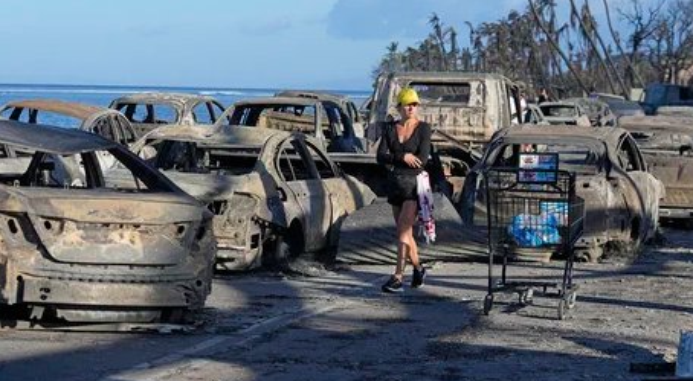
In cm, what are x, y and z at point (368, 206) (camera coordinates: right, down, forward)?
(23, 16, 1619)

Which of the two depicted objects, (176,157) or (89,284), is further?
(176,157)

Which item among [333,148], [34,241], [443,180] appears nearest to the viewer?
[34,241]

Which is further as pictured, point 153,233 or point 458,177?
point 458,177

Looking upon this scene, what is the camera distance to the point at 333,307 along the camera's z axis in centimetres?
1285

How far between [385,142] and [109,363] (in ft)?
15.7

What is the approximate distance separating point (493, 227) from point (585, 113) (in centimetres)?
2789

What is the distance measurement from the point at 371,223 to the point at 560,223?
341 centimetres

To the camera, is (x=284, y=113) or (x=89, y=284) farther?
(x=284, y=113)

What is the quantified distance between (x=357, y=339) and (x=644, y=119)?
12.8 metres

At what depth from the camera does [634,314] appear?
41.4ft

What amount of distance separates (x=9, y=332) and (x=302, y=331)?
206cm

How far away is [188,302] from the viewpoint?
438 inches

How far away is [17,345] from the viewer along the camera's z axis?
10.4 m

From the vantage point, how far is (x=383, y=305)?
513 inches

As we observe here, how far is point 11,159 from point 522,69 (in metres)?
66.7

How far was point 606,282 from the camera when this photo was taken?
48.8 feet

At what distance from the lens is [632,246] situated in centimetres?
1691

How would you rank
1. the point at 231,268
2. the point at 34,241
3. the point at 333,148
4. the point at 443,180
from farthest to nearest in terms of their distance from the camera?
1. the point at 333,148
2. the point at 443,180
3. the point at 231,268
4. the point at 34,241

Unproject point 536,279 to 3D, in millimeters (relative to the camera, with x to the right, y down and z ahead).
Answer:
(1785, 839, 14815)

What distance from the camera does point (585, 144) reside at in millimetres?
16928

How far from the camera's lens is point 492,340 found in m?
11.1

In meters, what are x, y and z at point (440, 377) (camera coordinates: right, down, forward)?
(0.57, 1.13, 9.57)
